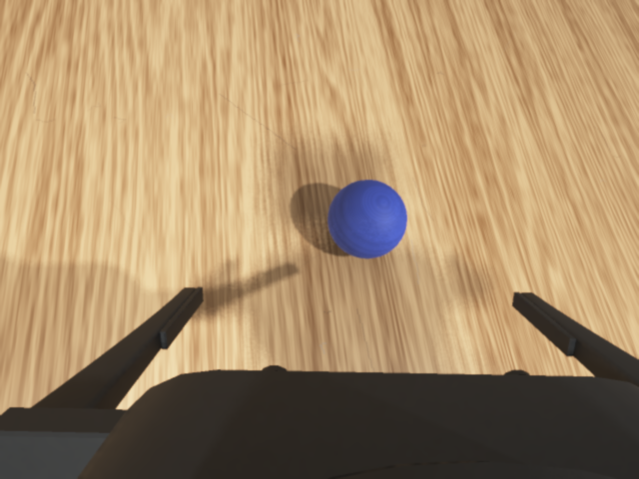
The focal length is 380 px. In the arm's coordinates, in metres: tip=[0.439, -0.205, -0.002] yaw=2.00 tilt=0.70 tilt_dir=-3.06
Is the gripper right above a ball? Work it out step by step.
Ball: at (367, 219)
Where the gripper would land, going straight down: (303, 329)
Error right in the image ~ 0.019 m
Error up in the image ~ 0.045 m
Image right, in the arm's axes = (cos(yaw), sin(yaw)) = (cos(2.00), sin(2.00)) = (-0.416, 0.909)
Image up, in the arm's axes = (-sin(yaw), cos(yaw)) = (-0.909, -0.416)
Move = error right * image right + error up * image up = 0.019 * (-0.416, 0.909) + 0.045 * (-0.909, -0.416) = (-0.049, -0.001) m
Goal = tip + move = (0.439, -0.205) + (-0.049, -0.001) = (0.390, -0.206) m
Distance to move = sqrt((-0.049)**2 + (-0.001)**2) = 0.049 m
Lined up (within 0.02 m)? 0.049 >= 0.02, so no
